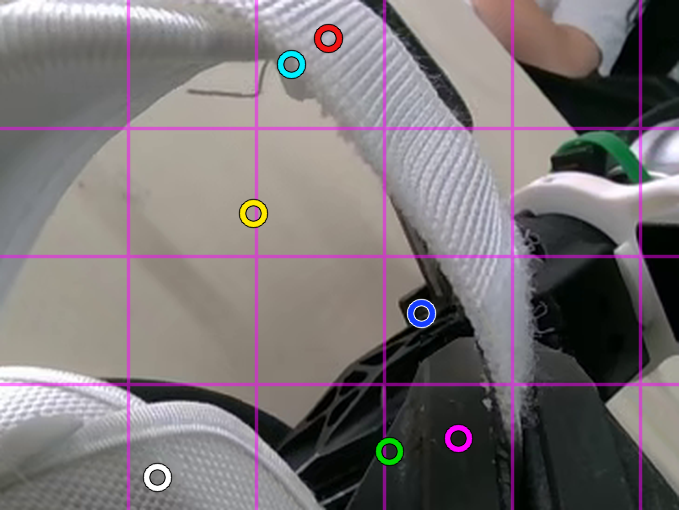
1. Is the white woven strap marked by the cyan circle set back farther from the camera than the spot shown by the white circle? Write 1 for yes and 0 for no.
0
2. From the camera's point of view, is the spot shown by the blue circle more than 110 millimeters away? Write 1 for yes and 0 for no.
1
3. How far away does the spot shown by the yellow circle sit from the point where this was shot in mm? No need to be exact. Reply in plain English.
About 263 millimeters from the camera.
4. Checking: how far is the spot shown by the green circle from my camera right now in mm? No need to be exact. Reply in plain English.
70 millimeters, roughly.
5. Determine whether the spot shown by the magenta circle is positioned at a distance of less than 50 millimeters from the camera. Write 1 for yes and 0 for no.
0
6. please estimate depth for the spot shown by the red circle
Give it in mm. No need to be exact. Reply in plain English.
Looks like 67 millimeters.
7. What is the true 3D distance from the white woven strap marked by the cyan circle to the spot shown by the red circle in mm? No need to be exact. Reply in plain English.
Somewhere around 5 millimeters.
